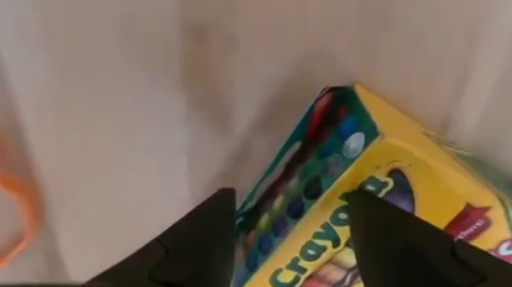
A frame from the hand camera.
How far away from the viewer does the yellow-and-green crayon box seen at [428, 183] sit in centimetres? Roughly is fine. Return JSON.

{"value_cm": 10}

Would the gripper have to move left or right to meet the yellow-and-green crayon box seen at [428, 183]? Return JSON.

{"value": "right"}

